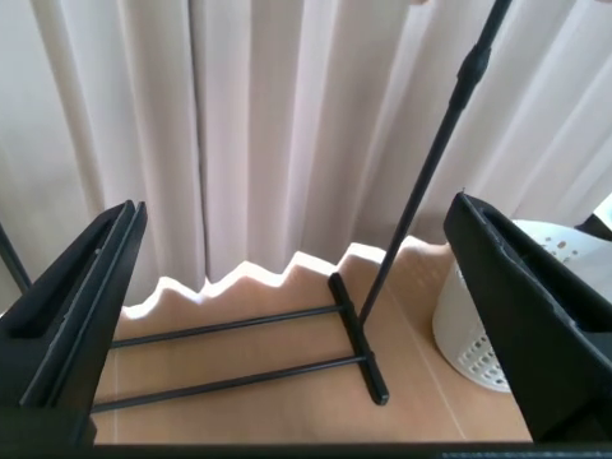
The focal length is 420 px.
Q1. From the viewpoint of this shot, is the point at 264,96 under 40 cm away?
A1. no

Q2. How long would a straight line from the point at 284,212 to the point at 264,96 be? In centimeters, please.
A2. approximately 32.9 cm

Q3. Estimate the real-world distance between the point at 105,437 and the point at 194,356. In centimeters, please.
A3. approximately 28.5 cm

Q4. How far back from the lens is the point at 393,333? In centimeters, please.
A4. approximately 125.1 cm

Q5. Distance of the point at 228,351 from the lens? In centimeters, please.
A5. approximately 113.6 cm

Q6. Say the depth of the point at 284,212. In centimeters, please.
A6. approximately 109.3 cm

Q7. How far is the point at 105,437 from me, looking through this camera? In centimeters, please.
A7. approximately 92.9 cm

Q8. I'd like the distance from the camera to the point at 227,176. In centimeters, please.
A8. approximately 96.4 cm

